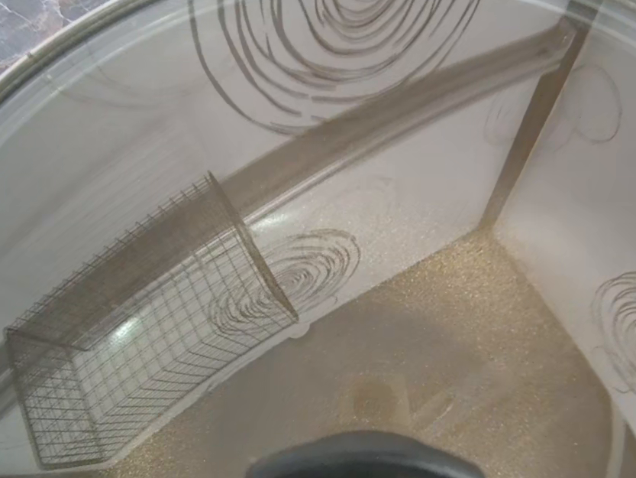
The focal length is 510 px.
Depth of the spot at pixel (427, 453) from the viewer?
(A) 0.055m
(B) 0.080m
B

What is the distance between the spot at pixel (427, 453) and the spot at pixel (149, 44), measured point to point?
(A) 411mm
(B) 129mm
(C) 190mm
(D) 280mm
B

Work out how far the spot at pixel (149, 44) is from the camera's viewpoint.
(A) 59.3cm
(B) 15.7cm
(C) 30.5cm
B

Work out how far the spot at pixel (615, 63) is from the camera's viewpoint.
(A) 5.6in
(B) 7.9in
A

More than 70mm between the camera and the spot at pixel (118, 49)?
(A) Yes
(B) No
A

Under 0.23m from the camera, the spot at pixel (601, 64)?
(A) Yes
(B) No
A

